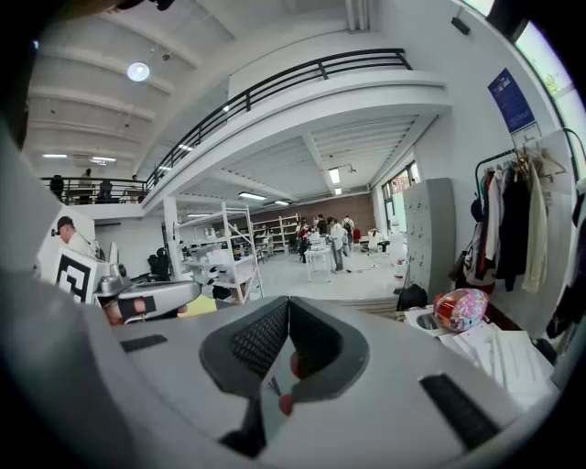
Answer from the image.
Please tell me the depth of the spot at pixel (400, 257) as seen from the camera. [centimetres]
I'd say 300.4 cm.

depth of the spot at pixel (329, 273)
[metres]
It's 3.217 m away.

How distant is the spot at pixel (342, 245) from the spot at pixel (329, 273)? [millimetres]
Just about 819 mm.

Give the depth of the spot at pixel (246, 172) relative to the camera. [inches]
I'd say 124.7 in.

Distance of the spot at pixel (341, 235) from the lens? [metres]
3.281 m.

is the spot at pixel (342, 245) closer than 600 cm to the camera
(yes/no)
yes

